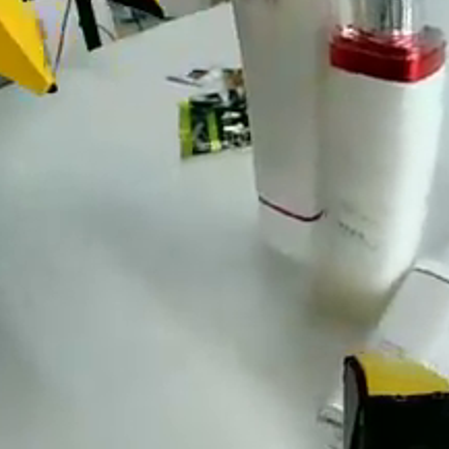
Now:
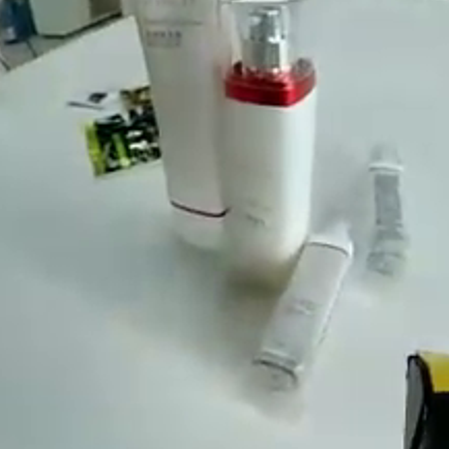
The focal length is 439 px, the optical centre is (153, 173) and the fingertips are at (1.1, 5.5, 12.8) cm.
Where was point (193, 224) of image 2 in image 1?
[281, 227]
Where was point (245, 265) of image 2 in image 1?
[336, 288]
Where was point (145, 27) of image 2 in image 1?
out of view
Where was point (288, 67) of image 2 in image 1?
[412, 31]
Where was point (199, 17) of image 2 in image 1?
out of view
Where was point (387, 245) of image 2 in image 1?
out of view
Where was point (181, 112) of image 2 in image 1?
[274, 85]
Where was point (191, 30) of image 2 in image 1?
out of view
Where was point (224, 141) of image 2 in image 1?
[325, 124]
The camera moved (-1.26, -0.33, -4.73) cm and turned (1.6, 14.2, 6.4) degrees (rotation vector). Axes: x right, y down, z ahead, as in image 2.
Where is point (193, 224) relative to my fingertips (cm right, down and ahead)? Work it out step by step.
In image 1: (281, 227)
Lens distortion: too large to triangulate
Depth ≈ 28.2 cm
Right of the camera = (x − centre x) × depth ÷ focal length = (193 − 153) × 28.2 ÷ 439 = 2.6 cm
Down from the camera = (y − centre y) × depth ÷ focal length = (224 − 173) × 28.2 ÷ 439 = 3.3 cm
From the fingertips = (right, down, depth) − fingertips = (2.6, 3.3, 28.2) − (1.1, 5.5, 12.8) = (1.5, -2.2, 15.4) cm
Between the fingers? no
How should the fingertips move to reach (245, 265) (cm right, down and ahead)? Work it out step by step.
In image 1: (336, 288)
Lens distortion: too large to triangulate
Depth ≈ 25.6 cm
Right of the camera ≈ 5.5 cm
Down from the camera ≈ 5.6 cm
From the fingertips = (right, down, depth) − fingertips = (5.5, 5.6, 25.6) − (1.1, 5.5, 12.8) = (4.4, 0.1, 12.8) cm
Between the fingers? no
